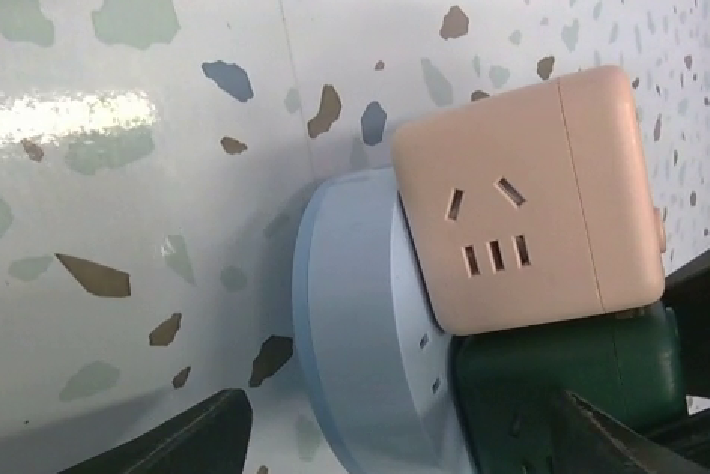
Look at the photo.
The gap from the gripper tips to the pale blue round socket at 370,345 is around 19 millimeters.
